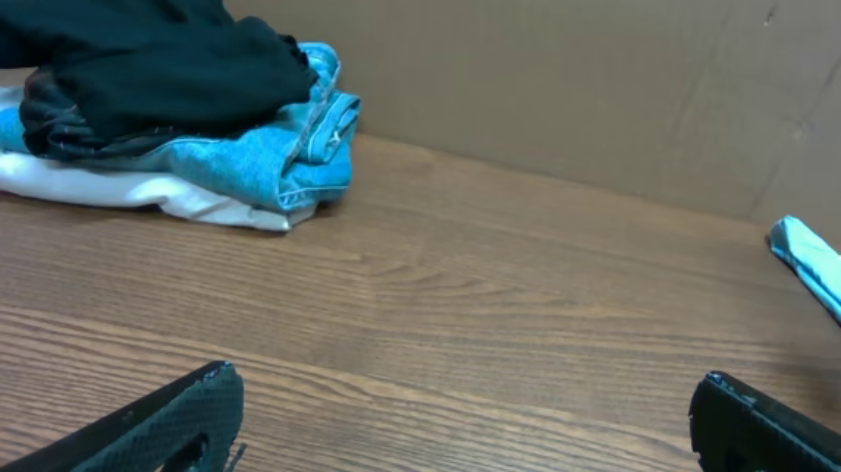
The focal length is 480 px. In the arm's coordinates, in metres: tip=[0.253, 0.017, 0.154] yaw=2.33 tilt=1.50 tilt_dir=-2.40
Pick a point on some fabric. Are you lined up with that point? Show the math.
Fabric: at (170, 72)
Going straight down, the gripper lands: below the picture
Error right in the picture: about -0.215 m
Error up in the picture: about 0.291 m
Picture right, in the arm's axes = (cos(yaw), sin(yaw)) = (cos(2.33), sin(2.33)) = (-0.688, 0.725)
Picture up, in the arm's axes = (-sin(yaw), cos(yaw)) = (-0.725, -0.688)
Move = error right * picture right + error up * picture up = -0.215 * (-0.688, 0.725) + 0.291 * (-0.725, -0.688) = (-0.063, -0.356) m
Target = tip + move = (0.253, 0.017) + (-0.063, -0.356) = (0.190, -0.339) m
Distance to move = sqrt((-0.063)^2 + (-0.356)^2) = 0.362 m
Lined up (within 0.02 m)? 0.362 >= 0.02, so no
